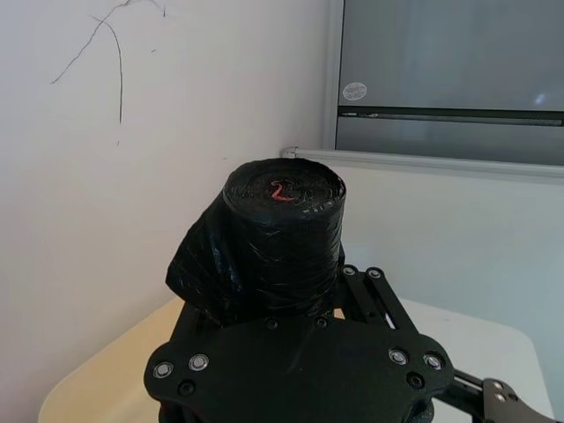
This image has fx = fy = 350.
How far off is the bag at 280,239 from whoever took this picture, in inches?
4.4 inches
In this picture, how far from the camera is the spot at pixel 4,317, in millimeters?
316 millimeters
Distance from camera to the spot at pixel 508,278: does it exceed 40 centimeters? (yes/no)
yes
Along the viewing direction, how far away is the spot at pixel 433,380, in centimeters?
10.1 centimeters
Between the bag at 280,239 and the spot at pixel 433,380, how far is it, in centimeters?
6.1 centimeters
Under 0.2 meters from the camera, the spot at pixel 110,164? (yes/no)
no
